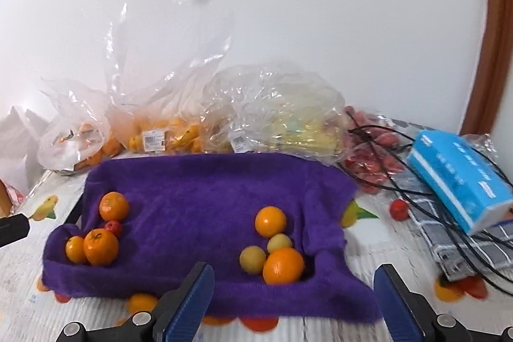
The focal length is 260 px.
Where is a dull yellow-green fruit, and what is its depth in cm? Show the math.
Position in the image: (252, 259)
Opposite edges: (247, 273), (257, 245)
Span in the image = sqrt((257 - 247)^2 + (273 - 245)^2) = 30 px
Physical span ≈ 2.8 cm
Distance from the camera = focal length * physical span / span in the image = 260 * 2.8 / 30 = 24.3 cm
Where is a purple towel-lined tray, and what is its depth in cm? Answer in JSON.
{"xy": [195, 207], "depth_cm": 32.2}
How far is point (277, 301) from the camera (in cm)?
21.1
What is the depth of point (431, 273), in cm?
25.7
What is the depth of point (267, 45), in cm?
42.1
